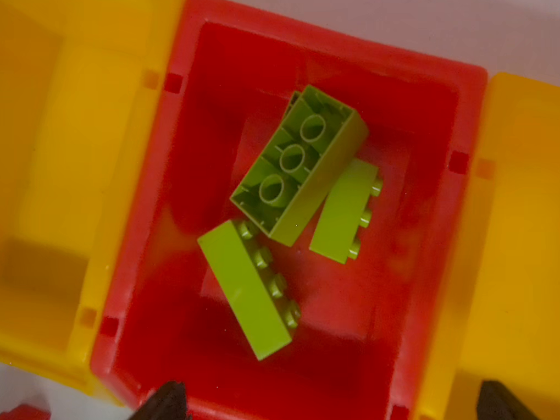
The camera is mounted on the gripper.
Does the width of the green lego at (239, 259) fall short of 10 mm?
no

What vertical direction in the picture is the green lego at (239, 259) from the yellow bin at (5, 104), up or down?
down

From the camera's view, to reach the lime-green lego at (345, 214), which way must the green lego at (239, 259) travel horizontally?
right

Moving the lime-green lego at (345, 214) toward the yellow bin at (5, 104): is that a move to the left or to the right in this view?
left

